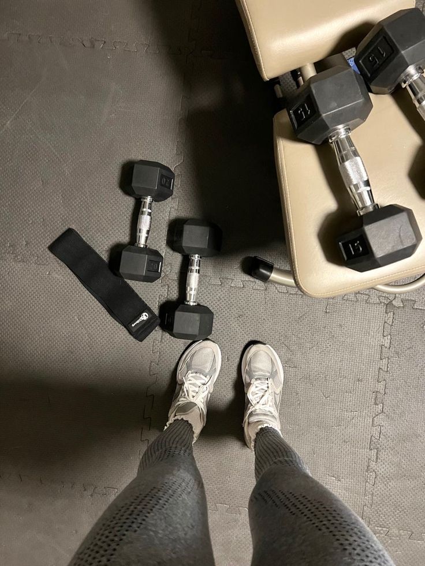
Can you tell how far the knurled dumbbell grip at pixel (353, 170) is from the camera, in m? Approximately 0.824 metres.
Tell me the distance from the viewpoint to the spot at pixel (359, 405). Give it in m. Approximately 1.167 metres.
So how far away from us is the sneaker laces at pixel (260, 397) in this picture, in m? Approximately 1.133 metres.
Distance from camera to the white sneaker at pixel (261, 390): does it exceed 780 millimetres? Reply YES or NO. YES.
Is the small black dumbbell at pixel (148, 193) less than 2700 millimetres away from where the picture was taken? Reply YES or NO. YES.
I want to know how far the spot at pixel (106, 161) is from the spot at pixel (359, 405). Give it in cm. Approximately 81.2 centimetres.
